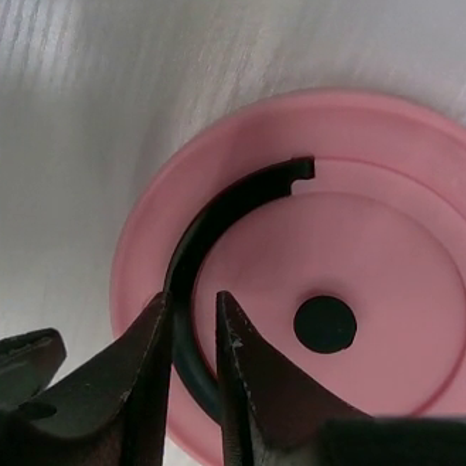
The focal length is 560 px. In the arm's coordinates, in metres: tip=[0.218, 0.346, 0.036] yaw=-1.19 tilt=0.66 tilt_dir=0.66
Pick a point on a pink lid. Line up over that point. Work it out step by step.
Pink lid: pixel (418, 233)
Going straight down, the gripper lands at: (196, 291)
Error right in the image ≈ 0.058 m
Error up in the image ≈ 0.019 m
Image right, in the arm's axes = (cos(yaw), sin(yaw)) = (cos(-1.19), sin(-1.19)) = (0.372, -0.928)
Image up, in the arm's axes = (-sin(yaw), cos(yaw)) = (0.928, 0.372)
Move = error right × image right + error up × image up = 0.058 × (0.372, -0.928) + 0.019 × (0.928, 0.372) = (0.039, -0.047) m
New position = tip + move = (0.218, 0.346) + (0.039, -0.047) = (0.257, 0.299) m
Distance to move = √(0.039² + (-0.047)²) = 0.061 m
Lined up already (within 0.02 m)? 0.061 ≥ 0.02, so no
